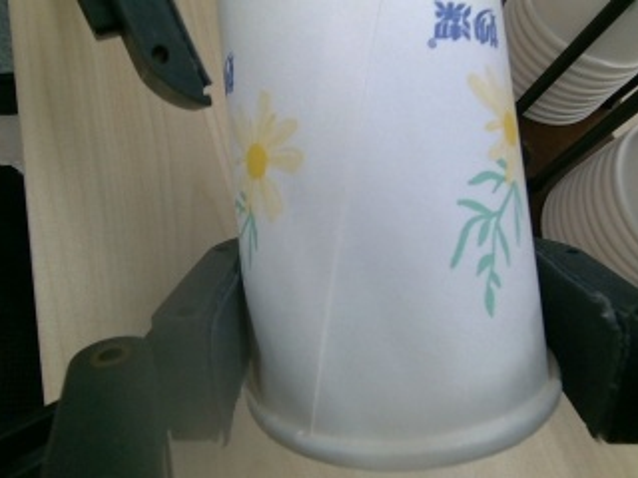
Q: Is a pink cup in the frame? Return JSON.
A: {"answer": false}
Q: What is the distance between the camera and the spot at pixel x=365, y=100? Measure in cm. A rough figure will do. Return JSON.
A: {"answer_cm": 6}
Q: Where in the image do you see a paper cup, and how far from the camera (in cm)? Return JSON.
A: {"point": [379, 230], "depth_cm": 7}
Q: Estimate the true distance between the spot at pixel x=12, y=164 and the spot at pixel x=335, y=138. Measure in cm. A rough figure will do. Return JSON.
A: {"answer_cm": 30}
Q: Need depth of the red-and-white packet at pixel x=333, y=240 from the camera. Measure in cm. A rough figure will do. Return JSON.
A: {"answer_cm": null}
